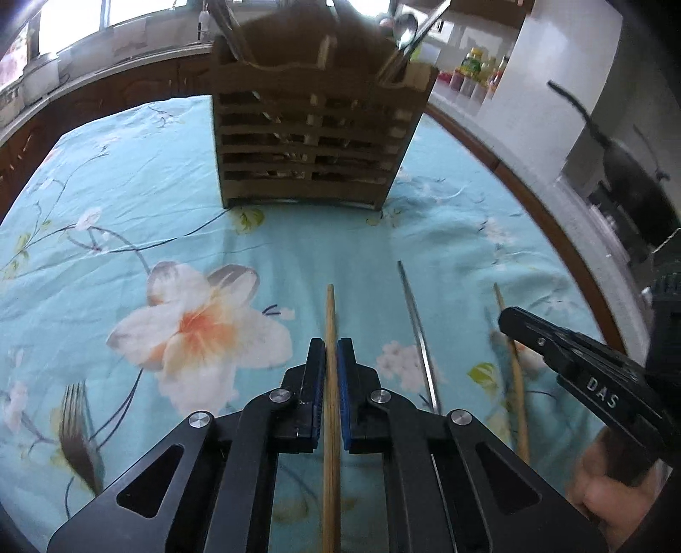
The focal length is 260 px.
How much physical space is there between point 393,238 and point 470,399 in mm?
138

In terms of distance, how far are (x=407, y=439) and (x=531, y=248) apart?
0.329 m

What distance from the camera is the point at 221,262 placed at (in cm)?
16.7

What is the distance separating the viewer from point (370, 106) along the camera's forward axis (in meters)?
0.148

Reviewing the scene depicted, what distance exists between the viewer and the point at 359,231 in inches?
8.19

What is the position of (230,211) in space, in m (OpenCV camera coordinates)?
(-0.077, -0.055, 0.196)

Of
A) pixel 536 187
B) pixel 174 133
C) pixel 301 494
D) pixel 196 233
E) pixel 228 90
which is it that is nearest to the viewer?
pixel 301 494

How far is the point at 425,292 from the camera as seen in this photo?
0.606 feet

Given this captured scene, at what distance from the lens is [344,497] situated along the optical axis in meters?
0.100

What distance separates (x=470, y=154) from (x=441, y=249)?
1.055 feet

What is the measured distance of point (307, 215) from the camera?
208 millimetres

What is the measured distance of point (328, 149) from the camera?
0.571ft

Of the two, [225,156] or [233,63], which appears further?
[225,156]

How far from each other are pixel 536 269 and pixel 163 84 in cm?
132.9

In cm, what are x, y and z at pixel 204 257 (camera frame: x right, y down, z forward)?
(-8.5, -1.5, 16.6)

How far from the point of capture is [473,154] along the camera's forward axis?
433 mm

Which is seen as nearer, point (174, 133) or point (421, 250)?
point (421, 250)

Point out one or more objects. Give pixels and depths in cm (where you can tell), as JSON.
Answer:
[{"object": "wooden chopstick", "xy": [330, 314], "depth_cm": 15.6}, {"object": "metal rod", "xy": [415, 323], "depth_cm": 16.8}, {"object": "fork", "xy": [78, 433]}, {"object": "slatted wooden holder", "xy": [315, 141], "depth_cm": 16.6}]
